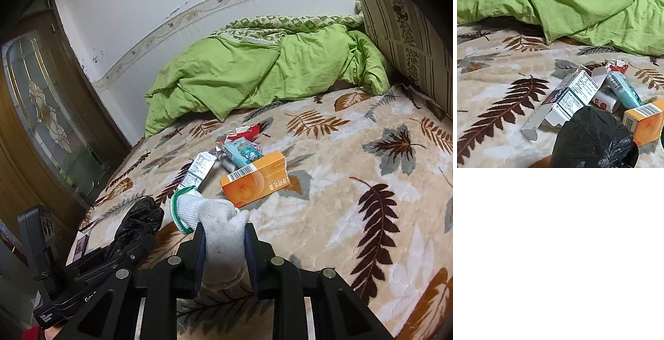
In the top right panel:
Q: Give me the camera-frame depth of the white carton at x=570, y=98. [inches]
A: 9.3 inches
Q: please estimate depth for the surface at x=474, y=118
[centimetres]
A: 23.8 centimetres
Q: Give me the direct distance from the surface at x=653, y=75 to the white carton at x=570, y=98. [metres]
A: 0.318 metres
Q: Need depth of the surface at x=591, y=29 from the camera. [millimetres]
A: 590 millimetres
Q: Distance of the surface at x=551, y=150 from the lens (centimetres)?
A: 21.1 centimetres
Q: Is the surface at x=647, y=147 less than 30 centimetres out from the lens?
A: Yes
